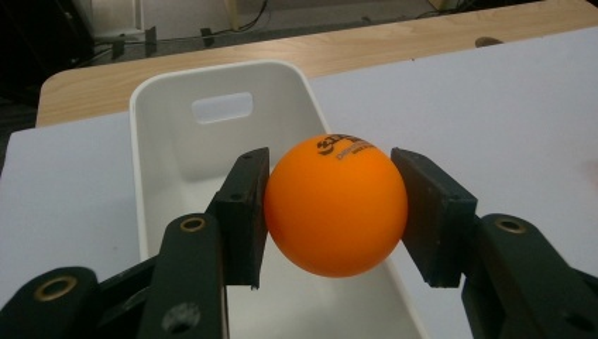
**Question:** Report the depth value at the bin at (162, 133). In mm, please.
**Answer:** 198 mm

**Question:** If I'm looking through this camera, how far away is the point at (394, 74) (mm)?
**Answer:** 344 mm

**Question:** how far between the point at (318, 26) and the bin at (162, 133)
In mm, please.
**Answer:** 1581 mm

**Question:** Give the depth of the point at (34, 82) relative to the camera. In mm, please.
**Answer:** 1101 mm

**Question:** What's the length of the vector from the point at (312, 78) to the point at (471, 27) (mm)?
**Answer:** 271 mm

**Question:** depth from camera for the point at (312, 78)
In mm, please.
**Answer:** 364 mm

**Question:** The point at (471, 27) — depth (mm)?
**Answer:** 446 mm

